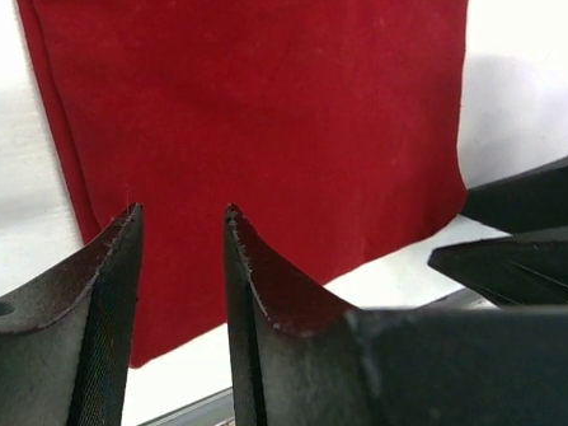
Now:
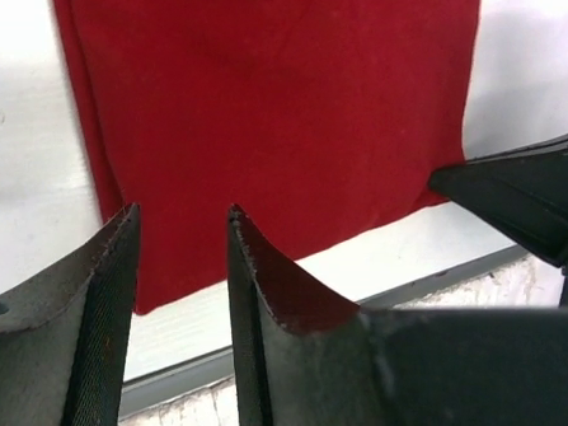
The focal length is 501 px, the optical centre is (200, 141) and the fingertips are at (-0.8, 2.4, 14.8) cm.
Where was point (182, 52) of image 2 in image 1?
[164, 99]
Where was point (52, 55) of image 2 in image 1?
[31, 108]
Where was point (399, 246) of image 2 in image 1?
[397, 277]
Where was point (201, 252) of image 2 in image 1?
[193, 300]
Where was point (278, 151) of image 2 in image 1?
[267, 192]
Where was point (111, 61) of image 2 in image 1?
[92, 112]
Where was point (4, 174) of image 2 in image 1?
out of view
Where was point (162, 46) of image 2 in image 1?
[143, 94]
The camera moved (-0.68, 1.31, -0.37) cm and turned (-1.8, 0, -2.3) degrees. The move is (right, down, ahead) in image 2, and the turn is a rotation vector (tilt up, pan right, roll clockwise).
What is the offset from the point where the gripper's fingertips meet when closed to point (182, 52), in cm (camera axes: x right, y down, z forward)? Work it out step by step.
In image 1: (164, 99)
Lens distortion: small
Without the rotation = (164, 99) rotated by (1.8, 0, 2.3) degrees = (166, 82)
Parallax in y = 82 - 52 = 30 px
Pixels from centre = 82 - 141 = -59 px
Depth = (focal length × move down - pixels from centre × move ahead) / parallax = (501 × 1.31 - (-59) × (-0.37)) / 30 = (656.31 - 21.83) / 30 = 634.48 / 30 = 21.1 cm
Right of the camera = (x - centre x) × depth / focal length = (182 - 200) × 21.1 / 501 = -0.8 cm
Down from the camera = (y - centre y) × depth / focal length = (52 - 141) × 21.1 / 501 = -3.7 cm
From the fingertips = (right, down, depth) - fingertips = (-0.8, -3.7, 21.1) - (-0.8, 2.4, 14.8) = (0.0, -6.1, 6.3) cm
If I closed now, would that point be between the fingertips? no
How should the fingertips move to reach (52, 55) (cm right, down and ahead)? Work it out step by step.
In image 1: (31, 108)
Lens distortion: small
Without the rotation = (31, 108) rotated by (1.8, 0, 2.3) degrees = (32, 85)
Parallax in y = 85 - 55 = 30 px
Pixels from centre = 85 - 141 = -56 px
Depth = (focal length × move down - pixels from centre × move ahead) / parallax = (501 × 1.31 - (-56) × (-0.37)) / 30 = (656.31 - 20.72) / 30 = 635.59 / 30 = 21.2 cm
Right of the camera = (x - centre x) × depth / focal length = (52 - 200) × 21.2 / 501 = -6.3 cm
Down from the camera = (y - centre y) × depth / focal length = (55 - 141) × 21.2 / 501 = -3.6 cm
From the fingertips = (right, down, depth) - fingertips = (-6.3, -3.6, 21.2) - (-0.8, 2.4, 14.8) = (-5.5, -6.0, 6.4) cm
If I closed now, would that point be between the fingertips? no
